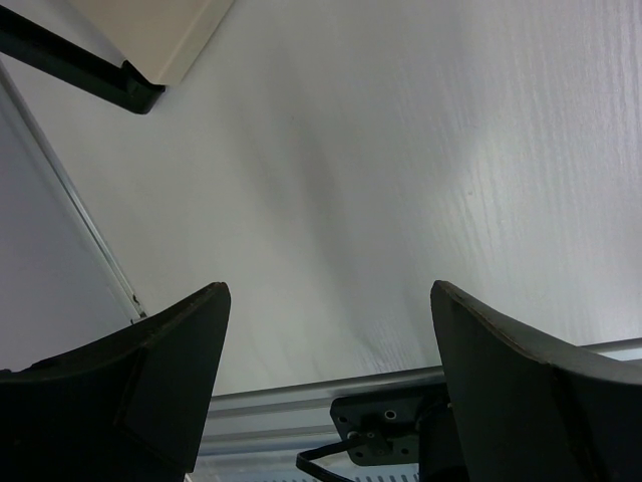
When you look at this photo, can you tell me which of the two, the spot at pixel 217,404 or the spot at pixel 565,205, is positioned farther away from the camera that took it?
Answer: spot at pixel 217,404
When you look at this photo, can you tell me which of the two, the spot at pixel 534,217 or the spot at pixel 175,269, is positioned farther away from the camera that took it?
Answer: spot at pixel 175,269
When you look at this photo, can you tell me which of the two, the spot at pixel 428,312 or the spot at pixel 510,86, is positioned farther away from the camera that took it?
Answer: spot at pixel 428,312
How far is the spot at pixel 190,313 from where the picture was taken (centimeters)? Just the number.
Answer: 11.0
Not the pixel distance, the real one: how far is the spot at pixel 510,86 from the spot at pixel 534,217 (centimeters)? Just the number.
Answer: 7.7
Can you measure the spot at pixel 565,205 to the spot at pixel 428,312 (centimeters)? Just the number.
Answer: 10.9
